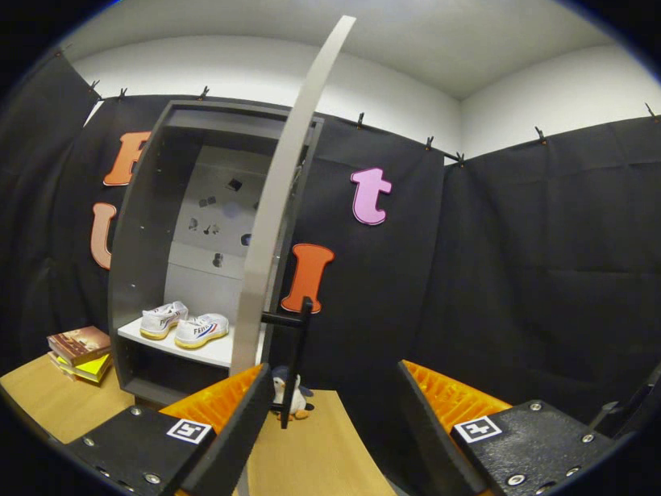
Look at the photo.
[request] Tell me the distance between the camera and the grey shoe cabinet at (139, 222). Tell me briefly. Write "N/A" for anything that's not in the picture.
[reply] About 48.7 centimetres from the camera.
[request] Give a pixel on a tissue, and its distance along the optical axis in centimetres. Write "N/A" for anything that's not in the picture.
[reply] N/A
